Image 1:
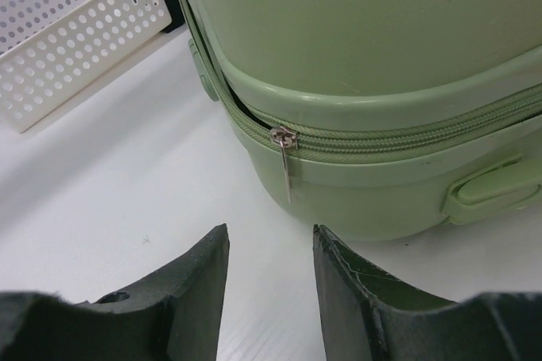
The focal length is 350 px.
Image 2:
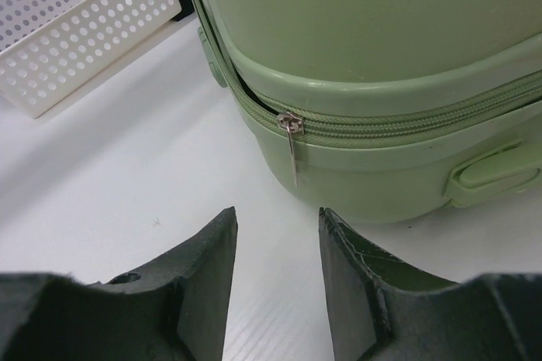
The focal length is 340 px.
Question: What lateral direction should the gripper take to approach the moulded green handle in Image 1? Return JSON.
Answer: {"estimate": "right"}

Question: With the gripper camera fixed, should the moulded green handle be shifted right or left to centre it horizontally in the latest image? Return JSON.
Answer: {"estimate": "left"}

